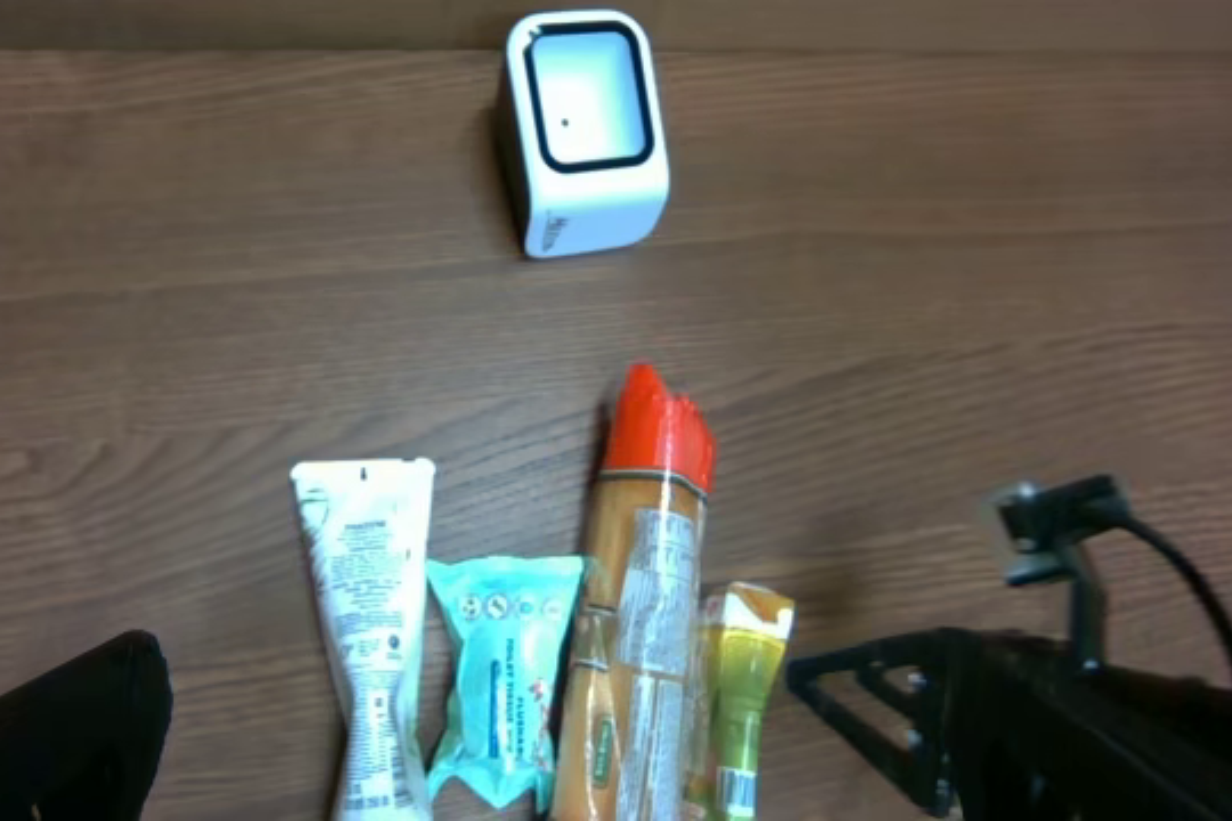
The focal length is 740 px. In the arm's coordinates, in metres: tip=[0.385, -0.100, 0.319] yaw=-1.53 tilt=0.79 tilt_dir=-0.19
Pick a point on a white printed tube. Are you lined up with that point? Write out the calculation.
White printed tube: at (363, 500)
Spot straight below the gripper: (410, 654)
Error right in the image ≈ -0.028 m
Error up in the image ≈ 0.078 m
Image right, in the arm's axes = (cos(yaw), sin(yaw)) = (cos(-1.53), sin(-1.53)) = (0.041, -0.999)
Image up, in the arm's axes = (-sin(yaw), cos(yaw)) = (0.999, 0.041)
Move = error right × image right + error up × image up = -0.028 × (0.041, -0.999) + 0.078 × (0.999, 0.041) = (0.077, 0.031) m
Goal = tip + move = (0.385, -0.100) + (0.077, 0.031) = (0.462, -0.069) m
Length of the move = √(0.077² + 0.031²) = 0.083 m
Lined up (within 0.02 m)? 0.083 ≥ 0.02, so no
